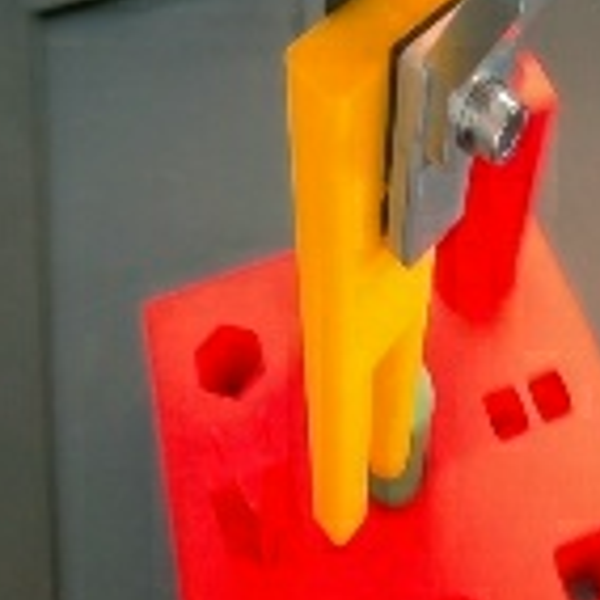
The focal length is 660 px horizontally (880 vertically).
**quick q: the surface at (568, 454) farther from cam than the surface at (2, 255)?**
no

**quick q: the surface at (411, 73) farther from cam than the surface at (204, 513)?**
no

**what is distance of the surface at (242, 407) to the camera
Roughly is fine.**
34 cm

